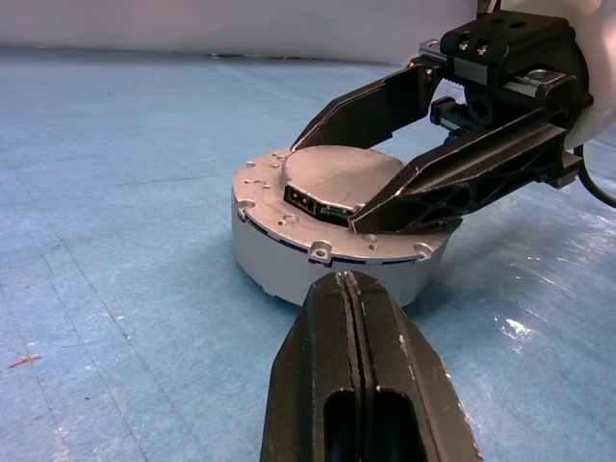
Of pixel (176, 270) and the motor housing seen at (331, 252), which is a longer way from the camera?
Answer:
Pixel (176, 270).
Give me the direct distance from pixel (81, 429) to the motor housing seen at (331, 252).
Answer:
~8.3 cm.
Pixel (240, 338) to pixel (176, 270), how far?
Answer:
~4.3 cm.
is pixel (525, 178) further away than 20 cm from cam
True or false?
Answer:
False.
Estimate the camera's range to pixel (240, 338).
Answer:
~12.8 cm.
